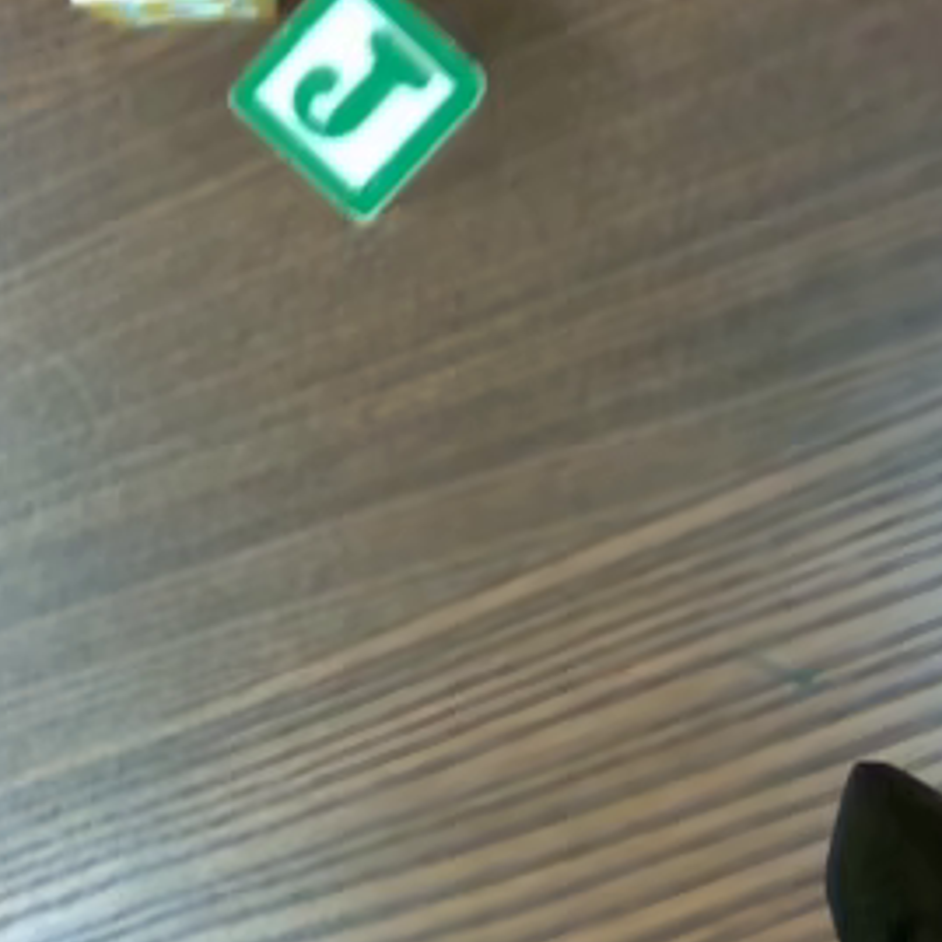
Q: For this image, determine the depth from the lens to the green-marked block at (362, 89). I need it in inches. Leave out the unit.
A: 6.9
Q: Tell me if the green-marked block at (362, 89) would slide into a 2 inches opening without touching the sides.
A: Yes.
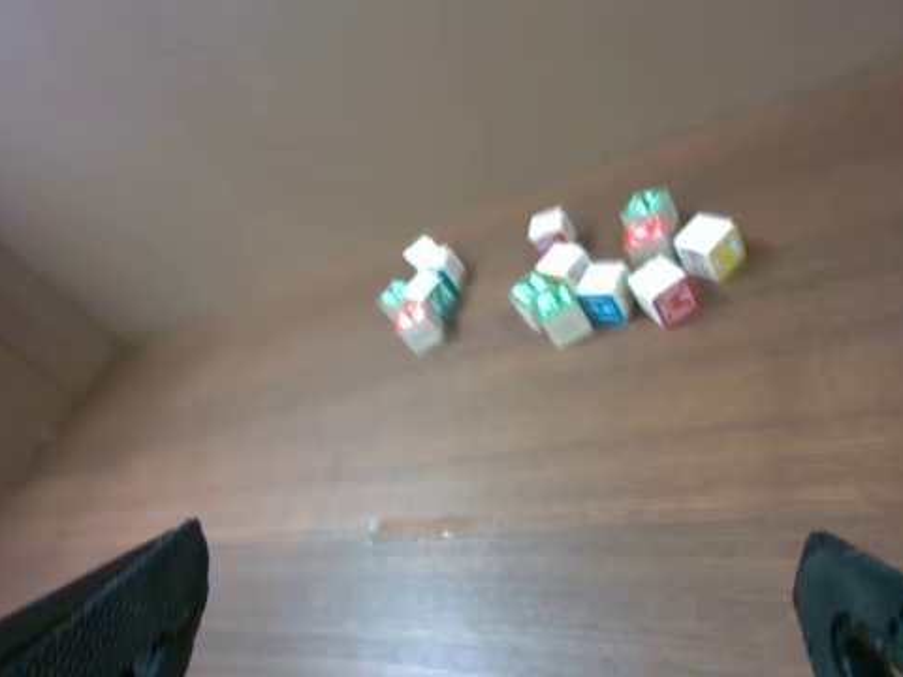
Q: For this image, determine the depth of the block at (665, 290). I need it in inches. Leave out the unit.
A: 15.5
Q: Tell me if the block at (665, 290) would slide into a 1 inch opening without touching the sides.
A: No.
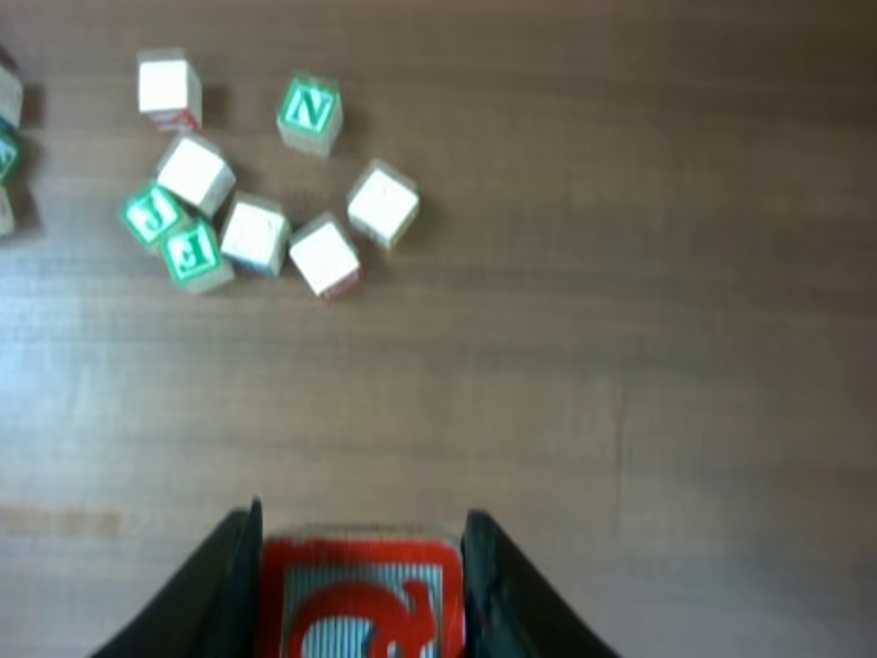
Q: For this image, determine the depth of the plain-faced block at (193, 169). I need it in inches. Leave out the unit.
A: 14.0
